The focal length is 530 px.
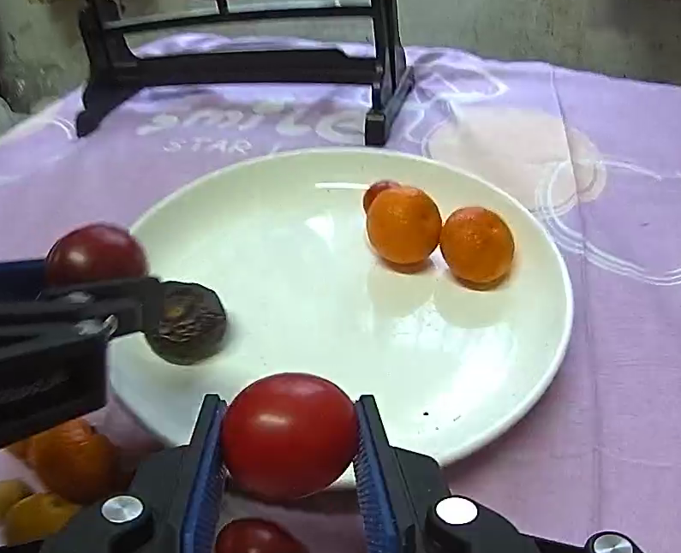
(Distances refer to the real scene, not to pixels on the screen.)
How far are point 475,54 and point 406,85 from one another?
0.62m

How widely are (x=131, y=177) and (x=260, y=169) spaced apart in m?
0.14

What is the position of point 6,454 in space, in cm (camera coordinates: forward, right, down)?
(22.6, -17.4, 9.5)

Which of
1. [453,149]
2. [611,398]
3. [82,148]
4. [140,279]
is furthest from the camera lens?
[82,148]

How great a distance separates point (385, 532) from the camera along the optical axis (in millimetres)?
77

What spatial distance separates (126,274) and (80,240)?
0.068 ft

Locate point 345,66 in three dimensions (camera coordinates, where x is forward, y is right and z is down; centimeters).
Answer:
(48.4, 0.8, -20.3)

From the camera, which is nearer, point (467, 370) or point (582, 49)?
point (467, 370)

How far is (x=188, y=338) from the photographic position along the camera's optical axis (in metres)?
0.25

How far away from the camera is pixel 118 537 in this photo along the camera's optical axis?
66 millimetres

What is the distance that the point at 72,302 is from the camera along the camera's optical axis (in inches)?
4.89

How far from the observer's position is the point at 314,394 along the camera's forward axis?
111 mm

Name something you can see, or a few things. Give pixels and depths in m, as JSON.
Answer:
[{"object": "plum", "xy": [96, 253], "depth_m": 0.160}, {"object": "dark wrinkled fruit", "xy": [190, 320], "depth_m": 0.256}, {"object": "bright red tomato", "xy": [289, 436], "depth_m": 0.104}, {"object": "plate", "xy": [289, 252], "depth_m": 0.331}]

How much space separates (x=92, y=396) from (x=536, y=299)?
0.23m

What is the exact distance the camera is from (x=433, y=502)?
0.08m

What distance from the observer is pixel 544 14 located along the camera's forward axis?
922 mm

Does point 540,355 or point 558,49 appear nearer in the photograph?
point 540,355

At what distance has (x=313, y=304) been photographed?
0.971 ft
